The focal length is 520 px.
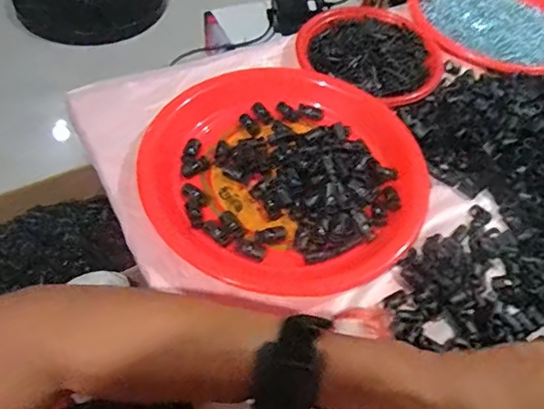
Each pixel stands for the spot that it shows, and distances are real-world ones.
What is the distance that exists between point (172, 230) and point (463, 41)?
15.95 inches

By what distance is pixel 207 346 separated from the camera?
0.957 ft

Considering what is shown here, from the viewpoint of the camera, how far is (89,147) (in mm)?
503

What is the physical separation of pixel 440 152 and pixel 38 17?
1.358 meters

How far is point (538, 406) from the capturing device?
27.8 centimetres

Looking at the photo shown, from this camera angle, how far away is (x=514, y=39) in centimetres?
61.1

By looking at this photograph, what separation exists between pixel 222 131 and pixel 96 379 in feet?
0.974

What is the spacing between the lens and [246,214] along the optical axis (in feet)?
1.522

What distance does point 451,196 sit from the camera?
488mm

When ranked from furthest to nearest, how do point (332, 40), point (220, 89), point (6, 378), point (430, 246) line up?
point (332, 40), point (220, 89), point (430, 246), point (6, 378)

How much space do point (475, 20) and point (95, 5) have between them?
117.4 cm

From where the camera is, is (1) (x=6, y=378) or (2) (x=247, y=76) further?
(2) (x=247, y=76)

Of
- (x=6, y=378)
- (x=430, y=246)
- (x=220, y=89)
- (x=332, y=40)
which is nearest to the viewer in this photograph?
(x=6, y=378)

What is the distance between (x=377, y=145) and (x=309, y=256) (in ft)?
0.480

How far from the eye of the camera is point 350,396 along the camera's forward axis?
292 millimetres

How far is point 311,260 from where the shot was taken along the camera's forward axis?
1.448ft

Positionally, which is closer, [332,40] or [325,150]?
[325,150]

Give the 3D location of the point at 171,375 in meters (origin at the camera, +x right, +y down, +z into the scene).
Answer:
(-0.056, 0.096, 0.291)

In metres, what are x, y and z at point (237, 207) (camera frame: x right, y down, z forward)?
(-0.031, 0.003, 0.468)

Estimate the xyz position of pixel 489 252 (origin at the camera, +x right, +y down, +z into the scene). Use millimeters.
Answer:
(189, 42, 452)

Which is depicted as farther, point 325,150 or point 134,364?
point 325,150

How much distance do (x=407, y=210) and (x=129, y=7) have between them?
131.9 centimetres

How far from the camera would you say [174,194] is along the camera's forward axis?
0.463 metres
